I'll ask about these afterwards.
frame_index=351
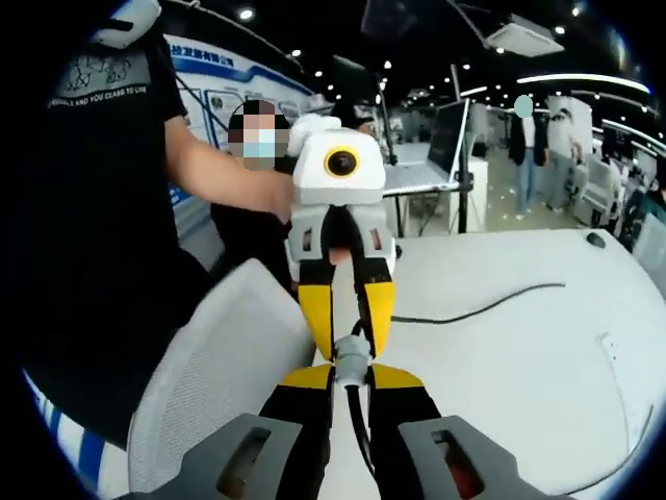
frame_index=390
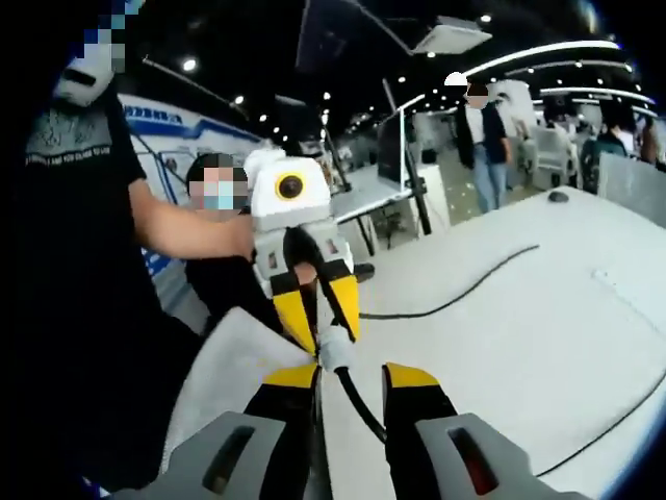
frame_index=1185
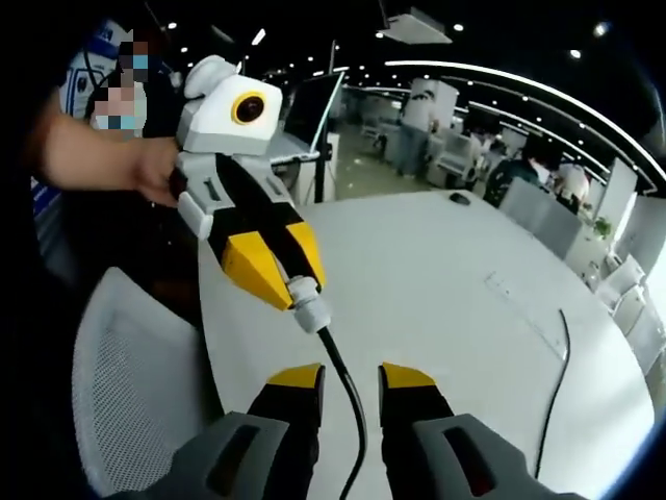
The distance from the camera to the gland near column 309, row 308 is 0.12 metres.
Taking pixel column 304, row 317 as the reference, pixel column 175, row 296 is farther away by 0.39 metres.
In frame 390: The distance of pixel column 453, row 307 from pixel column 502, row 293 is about 0.10 metres.
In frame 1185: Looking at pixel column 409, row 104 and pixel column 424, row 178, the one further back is pixel column 424, row 178.
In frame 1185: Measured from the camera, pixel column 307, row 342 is 0.30 metres away.
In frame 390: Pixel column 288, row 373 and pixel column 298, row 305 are 0.07 metres apart.
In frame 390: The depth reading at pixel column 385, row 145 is 0.68 metres.
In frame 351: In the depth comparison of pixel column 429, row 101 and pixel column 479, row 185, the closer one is pixel column 479, row 185.
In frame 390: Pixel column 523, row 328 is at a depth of 0.25 metres.
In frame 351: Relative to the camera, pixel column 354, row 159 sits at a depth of 0.15 metres.
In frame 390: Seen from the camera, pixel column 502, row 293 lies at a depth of 0.33 metres.
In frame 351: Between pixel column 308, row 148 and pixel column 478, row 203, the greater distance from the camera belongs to pixel column 478, row 203.
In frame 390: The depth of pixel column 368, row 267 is 0.56 metres.
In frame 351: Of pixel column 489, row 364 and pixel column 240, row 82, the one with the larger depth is pixel column 240, row 82.
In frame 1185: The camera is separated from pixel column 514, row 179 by 0.79 metres.
